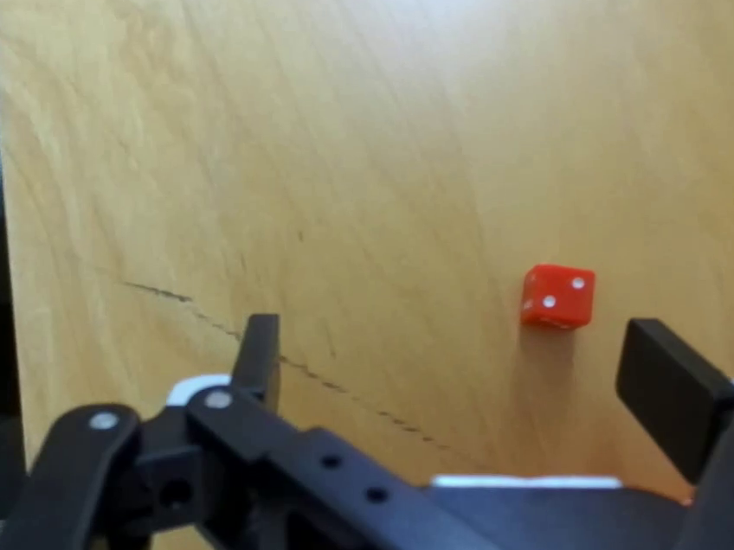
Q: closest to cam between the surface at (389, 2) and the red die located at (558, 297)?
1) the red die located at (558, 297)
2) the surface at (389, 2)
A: 1
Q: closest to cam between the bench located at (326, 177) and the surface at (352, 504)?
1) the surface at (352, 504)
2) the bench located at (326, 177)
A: 1
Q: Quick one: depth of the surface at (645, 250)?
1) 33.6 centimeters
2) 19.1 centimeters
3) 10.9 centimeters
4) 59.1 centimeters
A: 2
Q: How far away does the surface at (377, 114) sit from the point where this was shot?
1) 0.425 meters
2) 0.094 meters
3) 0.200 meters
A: 3
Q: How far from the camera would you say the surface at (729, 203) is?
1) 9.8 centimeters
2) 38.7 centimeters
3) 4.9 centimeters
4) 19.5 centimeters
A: 4
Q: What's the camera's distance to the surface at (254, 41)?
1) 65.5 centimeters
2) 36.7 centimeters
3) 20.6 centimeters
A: 3
